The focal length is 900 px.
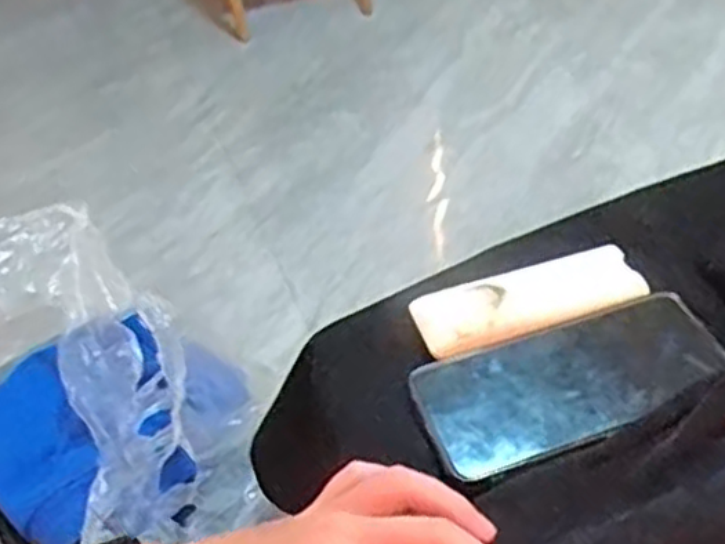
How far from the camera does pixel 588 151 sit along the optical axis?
194.4cm

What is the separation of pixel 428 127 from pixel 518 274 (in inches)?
56.04

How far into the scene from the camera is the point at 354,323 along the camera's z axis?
1.782 feet

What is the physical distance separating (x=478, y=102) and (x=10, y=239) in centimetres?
130.0

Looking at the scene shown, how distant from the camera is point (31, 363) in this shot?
0.854 meters

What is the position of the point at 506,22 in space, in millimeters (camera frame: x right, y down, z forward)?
(360, -625, 2269)

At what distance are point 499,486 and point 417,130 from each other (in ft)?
4.953

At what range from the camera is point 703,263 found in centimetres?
53.0

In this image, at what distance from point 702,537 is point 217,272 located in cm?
129.5

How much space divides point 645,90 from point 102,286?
1542mm

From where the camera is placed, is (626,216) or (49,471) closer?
(626,216)

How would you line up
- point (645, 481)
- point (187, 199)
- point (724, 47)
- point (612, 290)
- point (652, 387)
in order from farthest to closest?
point (724, 47) → point (187, 199) → point (612, 290) → point (652, 387) → point (645, 481)

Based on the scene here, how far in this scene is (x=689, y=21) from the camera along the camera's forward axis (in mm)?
2131

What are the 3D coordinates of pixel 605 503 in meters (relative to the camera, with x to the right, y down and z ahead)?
(0.114, 0.109, 0.422)

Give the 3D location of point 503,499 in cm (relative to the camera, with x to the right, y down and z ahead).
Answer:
(6.8, 11.0, 43.6)

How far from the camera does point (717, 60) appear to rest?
2038 millimetres

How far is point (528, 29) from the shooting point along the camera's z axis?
2.247 meters

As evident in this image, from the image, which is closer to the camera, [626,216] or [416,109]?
[626,216]

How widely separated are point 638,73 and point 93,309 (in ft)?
5.244

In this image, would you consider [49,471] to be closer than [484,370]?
No

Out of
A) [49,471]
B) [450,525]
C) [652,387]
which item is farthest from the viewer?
[49,471]

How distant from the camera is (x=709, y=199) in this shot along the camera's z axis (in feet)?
1.878

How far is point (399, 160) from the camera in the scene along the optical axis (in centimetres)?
184.5
